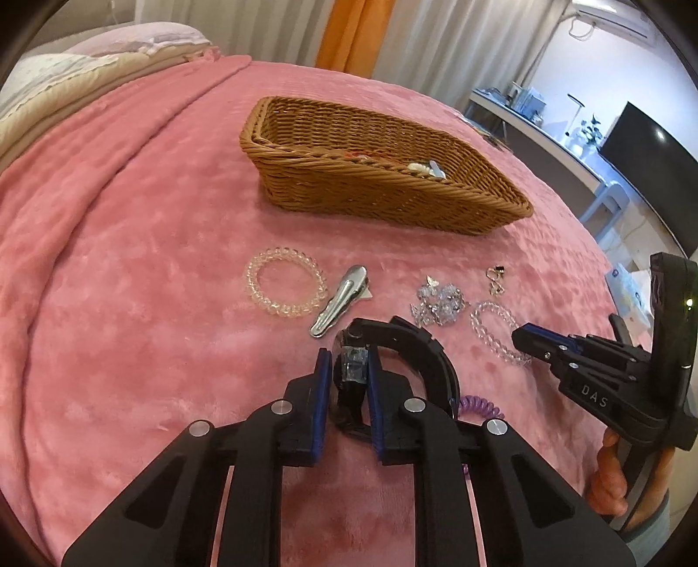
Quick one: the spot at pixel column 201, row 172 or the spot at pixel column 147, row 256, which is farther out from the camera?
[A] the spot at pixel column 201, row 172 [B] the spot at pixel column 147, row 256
A

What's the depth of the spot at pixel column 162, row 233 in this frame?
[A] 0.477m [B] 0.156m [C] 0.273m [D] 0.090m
B

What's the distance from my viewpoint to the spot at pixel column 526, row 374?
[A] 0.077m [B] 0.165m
B

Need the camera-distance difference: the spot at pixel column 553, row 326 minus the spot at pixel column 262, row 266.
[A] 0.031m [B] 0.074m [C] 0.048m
C

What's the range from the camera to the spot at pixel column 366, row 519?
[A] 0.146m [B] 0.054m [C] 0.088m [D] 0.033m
C

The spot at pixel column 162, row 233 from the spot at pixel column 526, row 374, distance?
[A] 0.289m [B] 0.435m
A

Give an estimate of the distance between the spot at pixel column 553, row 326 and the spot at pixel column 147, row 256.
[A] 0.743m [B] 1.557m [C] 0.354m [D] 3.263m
C

